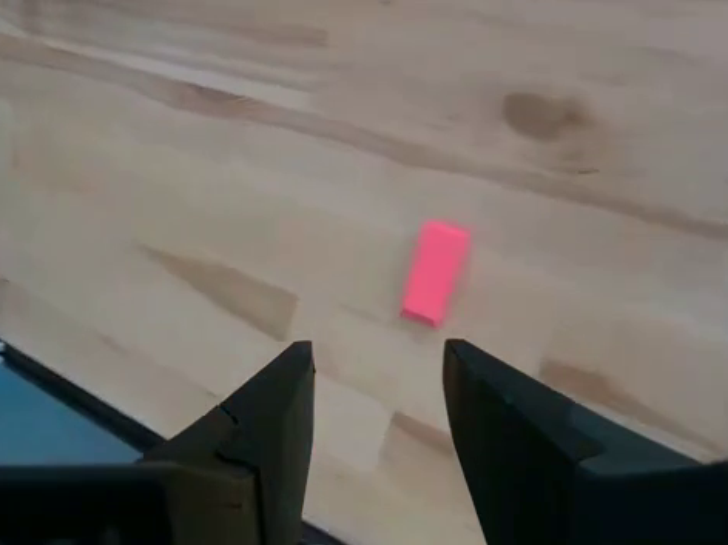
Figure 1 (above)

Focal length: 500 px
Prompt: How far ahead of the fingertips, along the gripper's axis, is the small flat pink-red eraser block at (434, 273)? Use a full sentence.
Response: Projected onto the approach axis, the distance from the fingertips to the small flat pink-red eraser block at (434, 273) comes to 126 mm.

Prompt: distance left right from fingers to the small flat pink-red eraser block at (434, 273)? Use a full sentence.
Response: With respect to the gripper tips, the lateral displacement of the small flat pink-red eraser block at (434, 273) is 34 mm to the right.

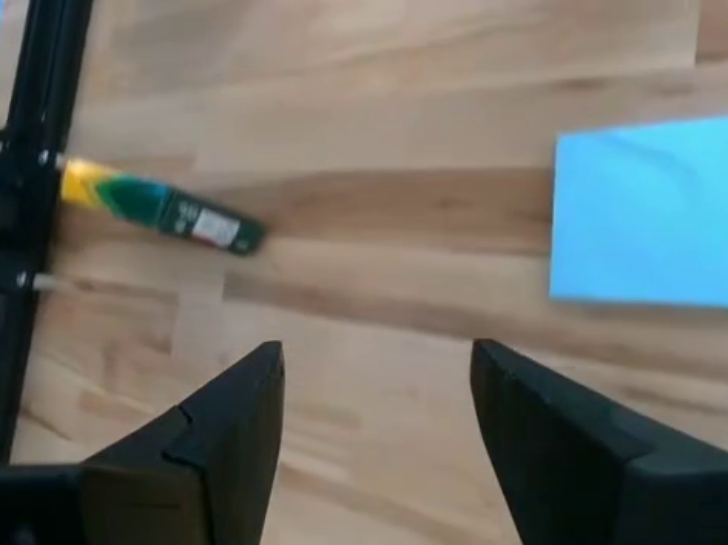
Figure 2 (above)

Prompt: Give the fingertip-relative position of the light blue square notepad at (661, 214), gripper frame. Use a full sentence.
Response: For the tool tip to get to the light blue square notepad at (661, 214), move it 123 mm to the right, 7 mm up and 107 mm forward.

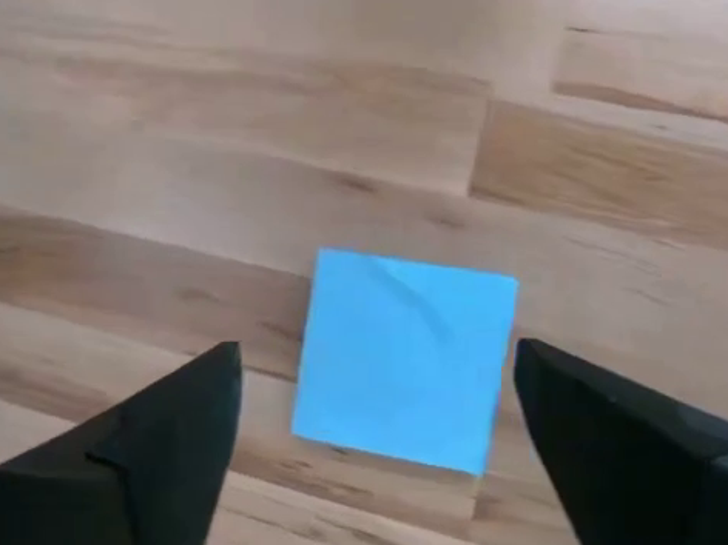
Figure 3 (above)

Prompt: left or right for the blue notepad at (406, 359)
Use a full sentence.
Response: The side of the gripper that the blue notepad at (406, 359) is on is the right.

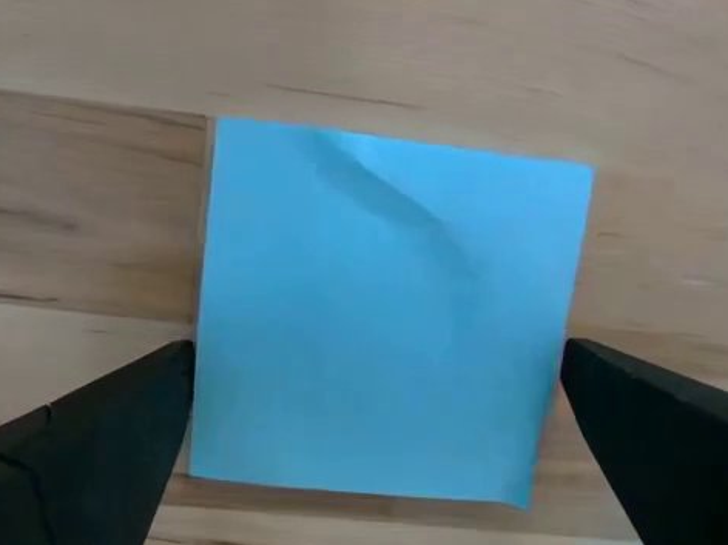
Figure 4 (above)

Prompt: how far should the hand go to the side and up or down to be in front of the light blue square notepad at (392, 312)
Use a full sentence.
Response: To aim the arm at the light blue square notepad at (392, 312), jog it 1 mm to the right and 13 mm up.

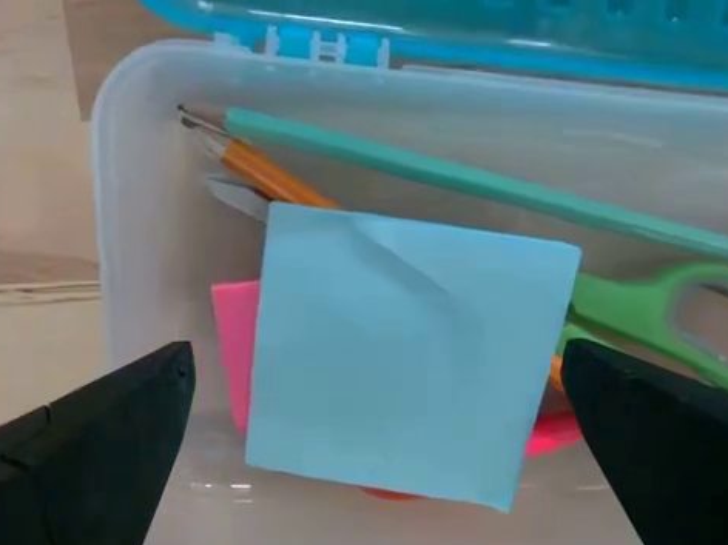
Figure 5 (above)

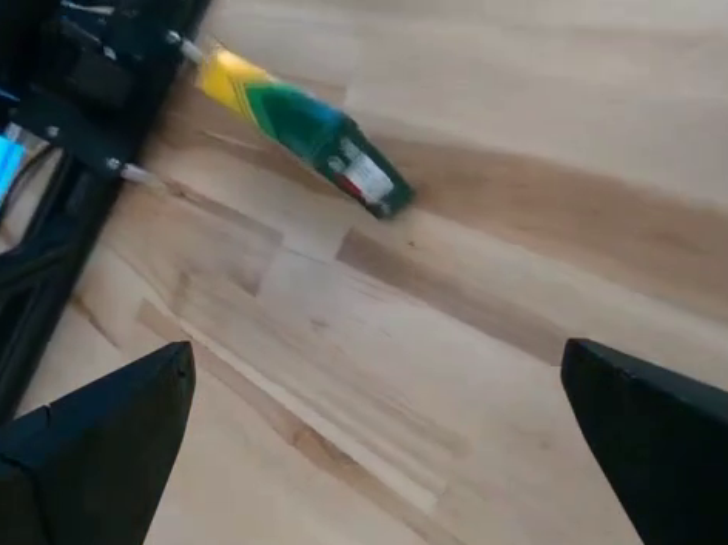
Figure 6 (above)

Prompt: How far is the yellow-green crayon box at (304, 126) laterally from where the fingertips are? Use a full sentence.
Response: The left-right offset of the yellow-green crayon box at (304, 126) with respect to the end effector is 25 mm to the left.

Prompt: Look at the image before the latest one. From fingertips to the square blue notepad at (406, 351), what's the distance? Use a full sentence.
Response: Measured from the fingertips, the square blue notepad at (406, 351) is 20 mm away.

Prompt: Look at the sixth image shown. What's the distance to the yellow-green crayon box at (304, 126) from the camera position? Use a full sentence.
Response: The depth of the yellow-green crayon box at (304, 126) is 218 mm.

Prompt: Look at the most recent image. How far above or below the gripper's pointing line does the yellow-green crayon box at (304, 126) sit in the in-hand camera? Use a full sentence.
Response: In end-effector coordinates, the vertical delta from the gripper's pointing axis to the yellow-green crayon box at (304, 126) is 40 mm up.

